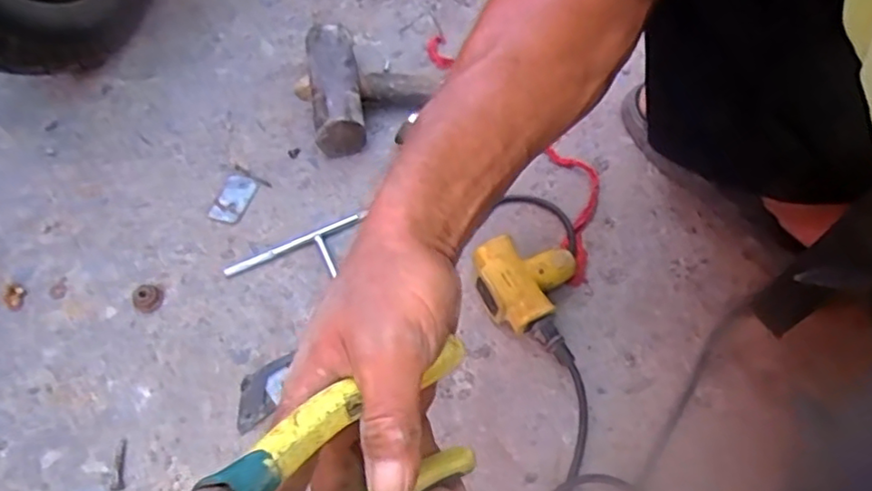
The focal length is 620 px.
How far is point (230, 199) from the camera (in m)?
0.617
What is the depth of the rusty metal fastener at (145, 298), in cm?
56.1
